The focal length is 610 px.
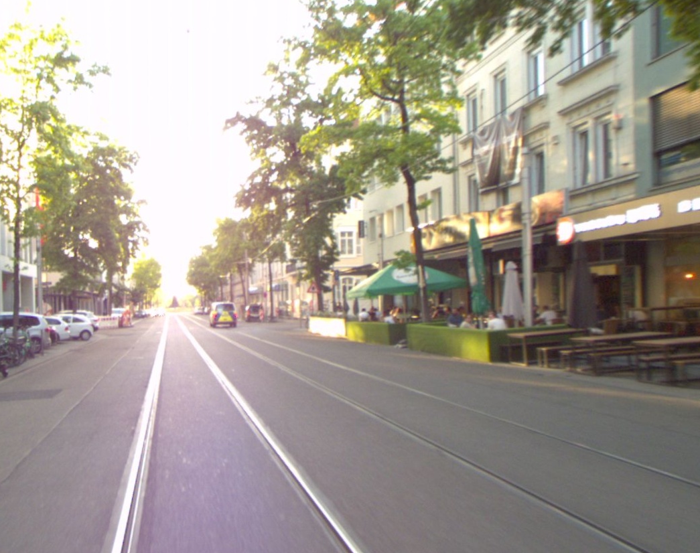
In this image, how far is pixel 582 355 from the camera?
14.9 metres

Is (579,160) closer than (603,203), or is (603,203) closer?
(603,203)

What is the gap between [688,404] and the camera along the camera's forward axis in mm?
11241

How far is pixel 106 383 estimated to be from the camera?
1253 cm

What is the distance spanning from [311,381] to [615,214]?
9120mm

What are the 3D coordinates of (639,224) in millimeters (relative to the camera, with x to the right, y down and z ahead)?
(6267, -1139, 16886)

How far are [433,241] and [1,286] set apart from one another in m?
21.4

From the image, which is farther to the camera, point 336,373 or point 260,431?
point 336,373

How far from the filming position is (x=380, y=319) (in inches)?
1149

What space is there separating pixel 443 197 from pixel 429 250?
6212 mm

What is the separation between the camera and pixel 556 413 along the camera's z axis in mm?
10001

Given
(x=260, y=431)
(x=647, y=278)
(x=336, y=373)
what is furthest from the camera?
(x=647, y=278)

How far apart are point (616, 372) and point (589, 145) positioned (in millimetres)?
10732

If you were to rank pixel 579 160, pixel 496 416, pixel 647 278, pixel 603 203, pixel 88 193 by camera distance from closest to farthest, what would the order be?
pixel 496 416, pixel 647 278, pixel 603 203, pixel 579 160, pixel 88 193

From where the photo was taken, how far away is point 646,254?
20.4 metres

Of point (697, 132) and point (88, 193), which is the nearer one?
point (697, 132)

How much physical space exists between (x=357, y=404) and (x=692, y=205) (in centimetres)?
911

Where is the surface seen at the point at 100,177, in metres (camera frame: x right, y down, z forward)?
(-14.30, -5.77, 32.63)

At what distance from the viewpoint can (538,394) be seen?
12029 mm

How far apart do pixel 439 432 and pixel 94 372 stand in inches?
405

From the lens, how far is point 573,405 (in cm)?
1091

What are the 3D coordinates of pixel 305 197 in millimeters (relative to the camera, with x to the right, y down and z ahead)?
(-2945, -4475, 35655)

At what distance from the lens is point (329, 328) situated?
107ft
